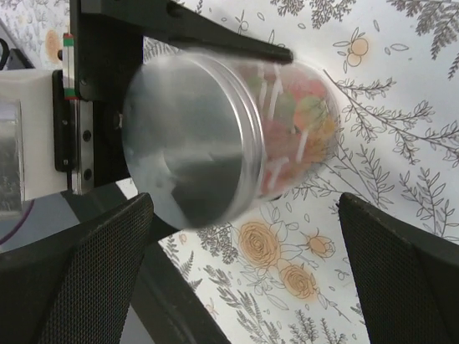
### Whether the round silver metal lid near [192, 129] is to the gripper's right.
No

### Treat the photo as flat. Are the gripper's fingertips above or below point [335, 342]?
Above

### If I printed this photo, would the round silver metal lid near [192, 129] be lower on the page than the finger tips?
No

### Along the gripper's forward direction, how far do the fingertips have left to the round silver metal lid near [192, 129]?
21 mm

